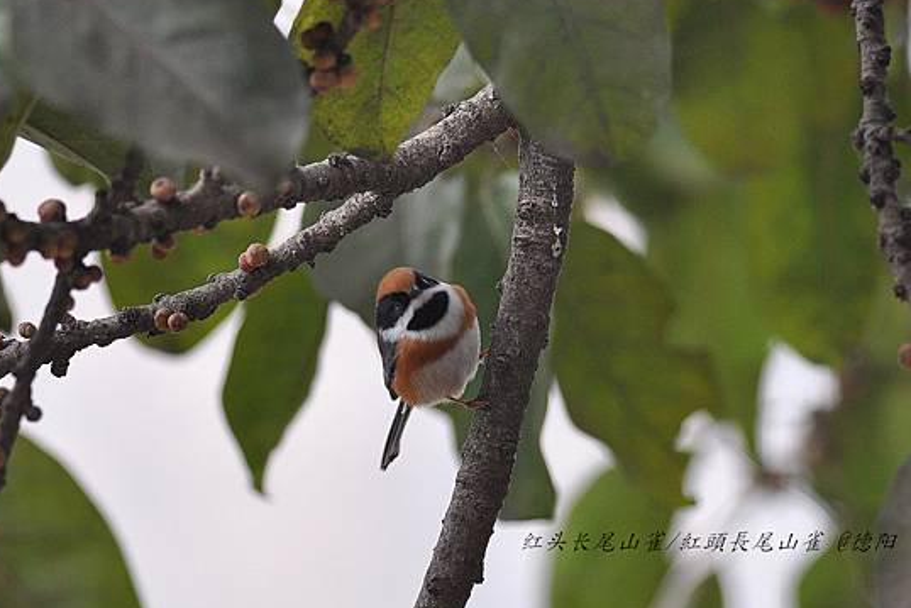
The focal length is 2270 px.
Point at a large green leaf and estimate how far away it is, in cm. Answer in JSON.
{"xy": [627, 359], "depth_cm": 115.6}
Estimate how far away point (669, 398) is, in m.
1.171
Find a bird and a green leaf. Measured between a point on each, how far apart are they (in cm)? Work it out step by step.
Bird: pixel (424, 344), depth ≈ 91.8 cm
Green leaf: pixel (483, 290), depth ≈ 112.3 cm
Difference in the image plane ≈ 4.2 cm
Depth difference = 112.3 - 91.8 = 20.5 cm
Straight-line distance = √(difference in the image plane² + depth difference²) = √(4.2² + 20.5²) = 20.9 cm
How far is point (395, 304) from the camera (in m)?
0.933
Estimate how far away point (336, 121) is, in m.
0.799
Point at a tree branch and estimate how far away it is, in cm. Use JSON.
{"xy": [483, 449], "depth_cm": 83.3}
